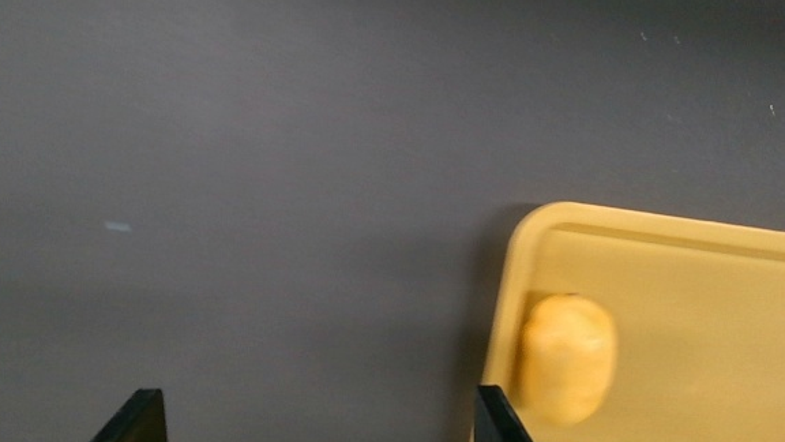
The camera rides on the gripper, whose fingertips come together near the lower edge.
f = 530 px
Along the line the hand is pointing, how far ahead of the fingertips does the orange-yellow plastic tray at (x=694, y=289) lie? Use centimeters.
About 21.6cm.
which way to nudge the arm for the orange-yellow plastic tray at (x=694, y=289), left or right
It's right for the orange-yellow plastic tray at (x=694, y=289).
